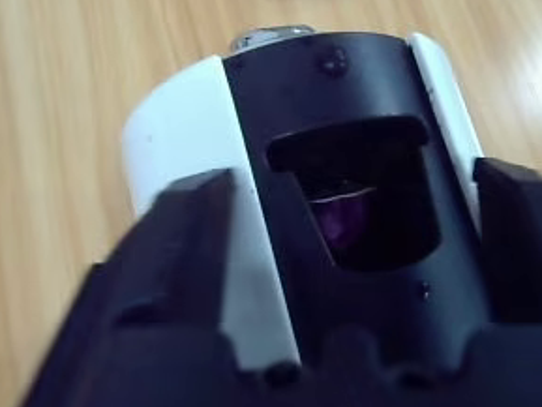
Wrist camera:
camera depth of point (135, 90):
14.4 inches.
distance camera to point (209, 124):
5.3 inches.
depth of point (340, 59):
5.3 inches.
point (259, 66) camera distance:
5.3 inches.
